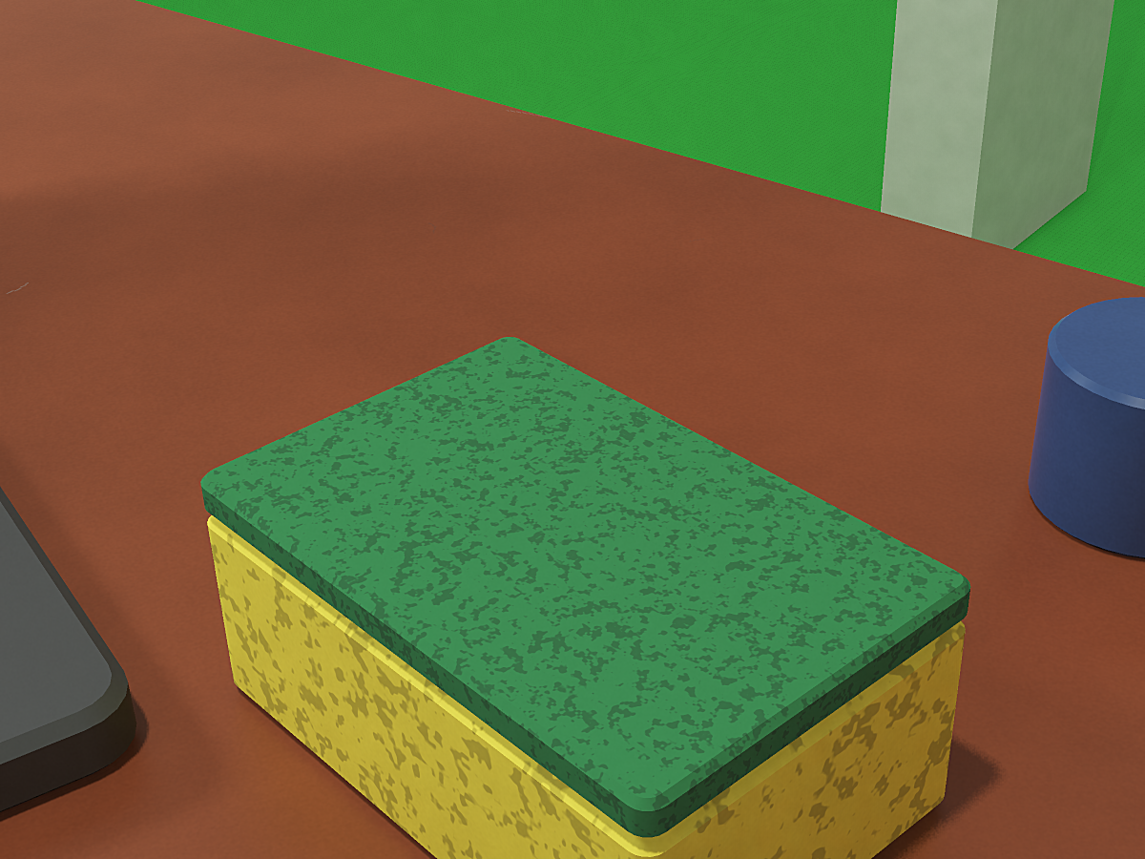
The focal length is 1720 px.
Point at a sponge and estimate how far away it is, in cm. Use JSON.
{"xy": [582, 626], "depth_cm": 21.4}
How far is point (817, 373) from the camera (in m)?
0.342
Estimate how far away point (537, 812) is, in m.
0.206
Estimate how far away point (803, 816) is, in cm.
21.2
